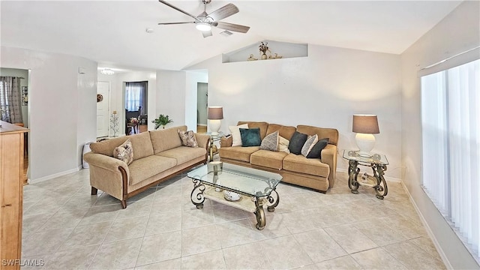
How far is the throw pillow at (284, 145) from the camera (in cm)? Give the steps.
Endpoints: (280, 135), (280, 151)
Physical span: about 32.8 cm
Span in pixels = 151 - 135 = 16 px
Focal length: about 210 px
Depth = focal length * physical span / span in pixels = 210 * 32.8 / 16 = 430.5 cm
